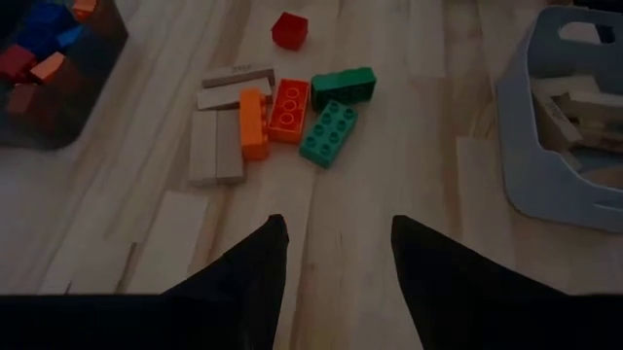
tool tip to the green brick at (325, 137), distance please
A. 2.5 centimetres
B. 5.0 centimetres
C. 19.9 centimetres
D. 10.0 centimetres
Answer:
C.
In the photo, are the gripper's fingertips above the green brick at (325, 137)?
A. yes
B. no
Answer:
B.
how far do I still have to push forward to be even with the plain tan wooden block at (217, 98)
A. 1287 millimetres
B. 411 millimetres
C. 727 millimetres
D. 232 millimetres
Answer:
D.
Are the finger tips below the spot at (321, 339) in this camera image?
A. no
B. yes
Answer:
A.
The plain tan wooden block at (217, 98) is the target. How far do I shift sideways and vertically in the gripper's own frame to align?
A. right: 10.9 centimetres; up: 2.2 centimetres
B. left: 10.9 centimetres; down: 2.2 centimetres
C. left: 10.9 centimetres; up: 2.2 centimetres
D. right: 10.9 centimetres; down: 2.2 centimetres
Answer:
C.
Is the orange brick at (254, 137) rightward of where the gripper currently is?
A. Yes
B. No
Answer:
B.
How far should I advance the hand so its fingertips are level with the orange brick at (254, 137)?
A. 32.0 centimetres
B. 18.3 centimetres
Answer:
B.
